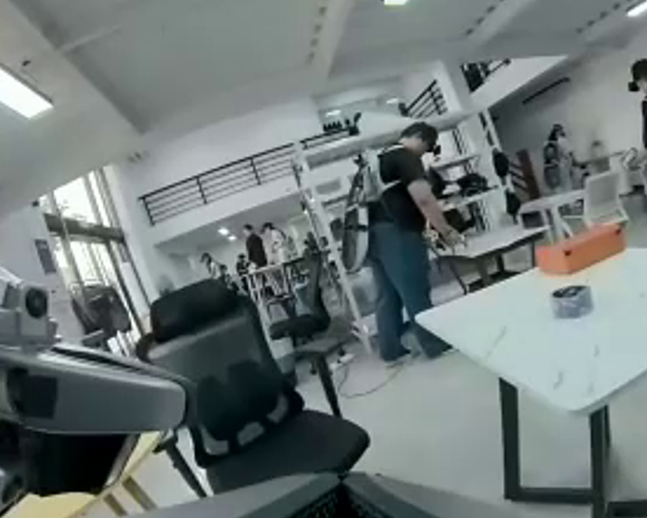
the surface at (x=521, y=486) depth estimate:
0.9 m
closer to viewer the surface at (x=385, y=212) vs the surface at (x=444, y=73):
the surface at (x=385, y=212)
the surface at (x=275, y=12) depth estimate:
2.6 m
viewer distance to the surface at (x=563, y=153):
5.0 m
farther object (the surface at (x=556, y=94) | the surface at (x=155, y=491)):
the surface at (x=556, y=94)
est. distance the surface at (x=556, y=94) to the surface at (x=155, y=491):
7.2 m
